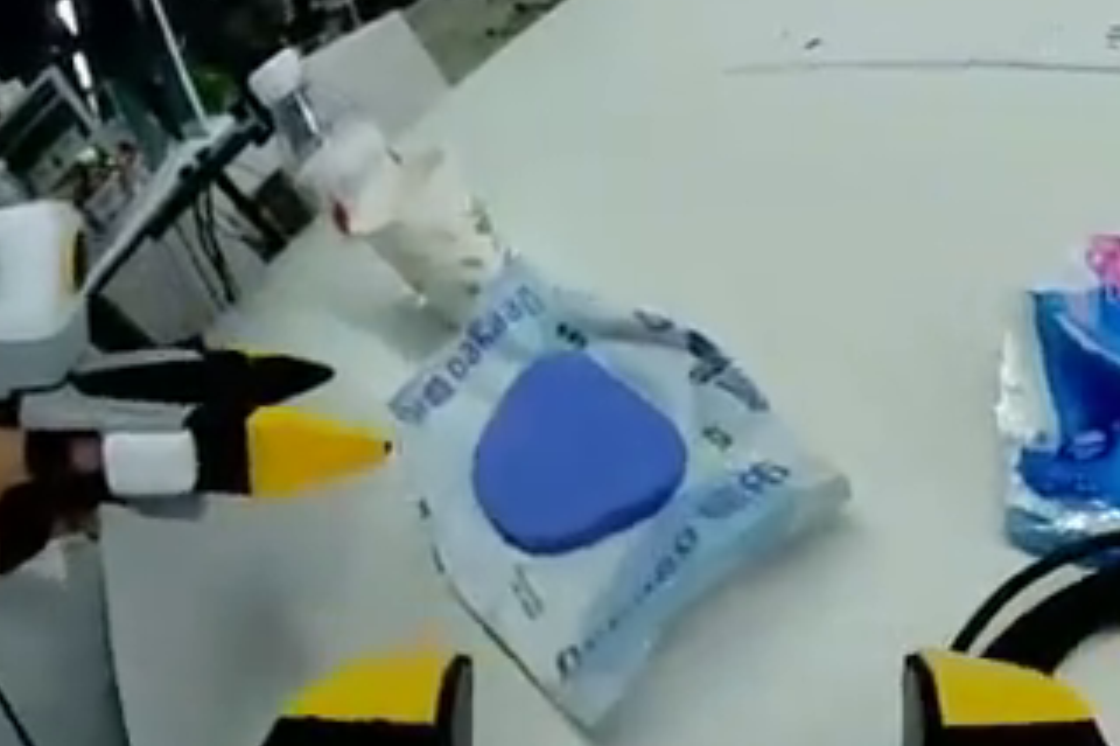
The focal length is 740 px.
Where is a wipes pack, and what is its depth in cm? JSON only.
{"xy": [600, 464], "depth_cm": 25.6}
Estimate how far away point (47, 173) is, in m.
3.467
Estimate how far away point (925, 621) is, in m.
0.179
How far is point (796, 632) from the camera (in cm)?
19.4
